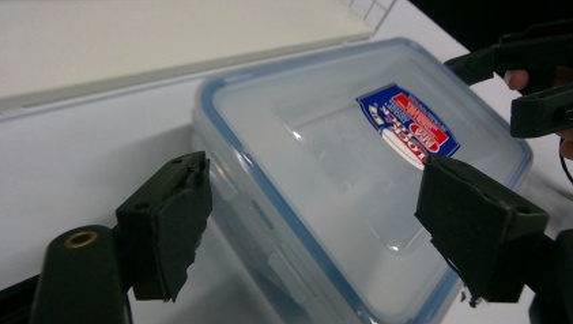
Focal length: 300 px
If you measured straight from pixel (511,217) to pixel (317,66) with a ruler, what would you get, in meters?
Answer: 0.116 meters
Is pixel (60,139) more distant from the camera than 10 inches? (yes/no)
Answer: no
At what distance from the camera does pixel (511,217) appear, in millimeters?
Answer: 65 millimeters
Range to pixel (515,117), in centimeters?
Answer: 15.7 centimeters
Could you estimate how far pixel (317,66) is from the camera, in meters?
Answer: 0.156 meters
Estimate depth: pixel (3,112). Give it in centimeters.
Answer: 15.0 centimeters
